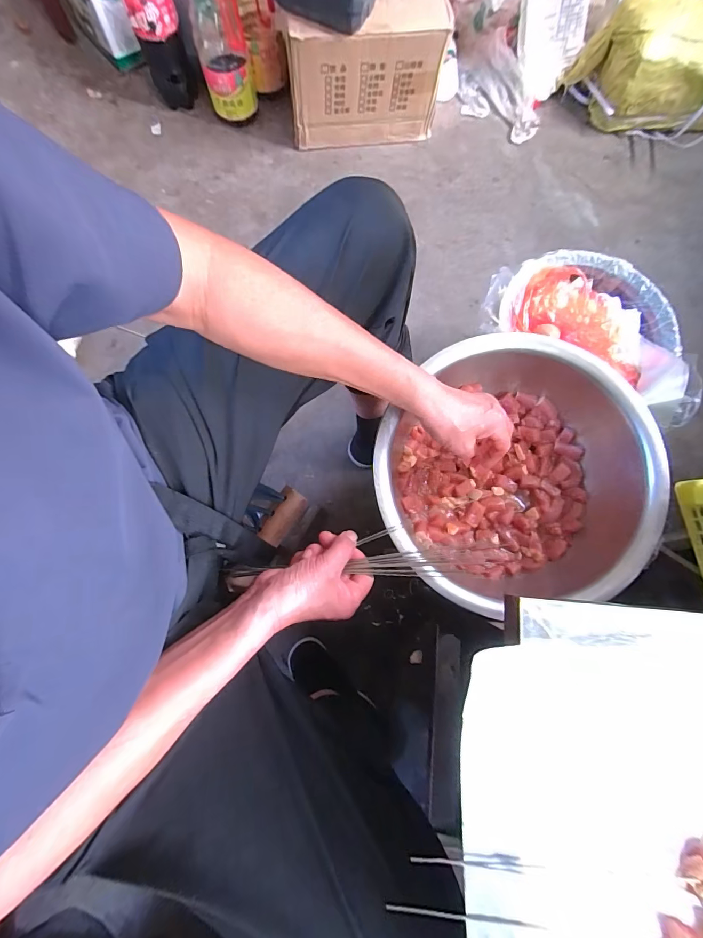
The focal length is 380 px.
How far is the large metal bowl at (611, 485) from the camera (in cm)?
45.8
